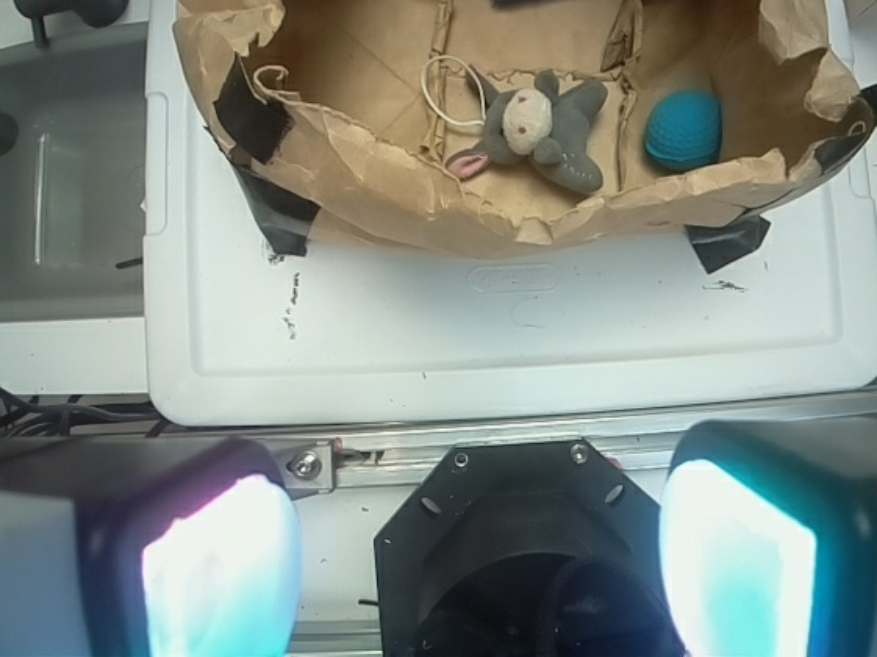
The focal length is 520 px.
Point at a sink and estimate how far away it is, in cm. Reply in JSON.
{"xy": [61, 190], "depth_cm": 36.9}
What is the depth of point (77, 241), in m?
0.36
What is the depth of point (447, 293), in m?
0.28
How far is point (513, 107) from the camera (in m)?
0.25
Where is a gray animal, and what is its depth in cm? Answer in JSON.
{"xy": [540, 129], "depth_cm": 24.8}
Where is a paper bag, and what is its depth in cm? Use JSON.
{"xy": [375, 190], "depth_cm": 15.9}
